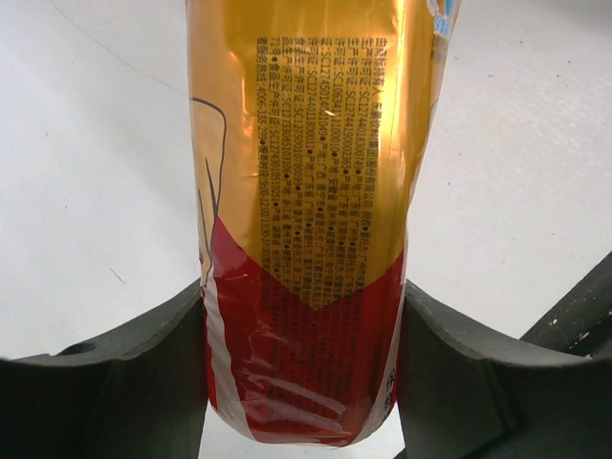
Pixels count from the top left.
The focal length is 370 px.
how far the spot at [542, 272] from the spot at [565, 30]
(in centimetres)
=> 16.1 cm
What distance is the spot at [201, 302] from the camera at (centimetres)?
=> 11.3 cm
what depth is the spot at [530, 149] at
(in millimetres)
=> 254 mm
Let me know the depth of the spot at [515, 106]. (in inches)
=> 10.1 in
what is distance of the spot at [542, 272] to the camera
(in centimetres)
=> 25.4 cm
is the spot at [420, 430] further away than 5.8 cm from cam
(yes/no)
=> yes
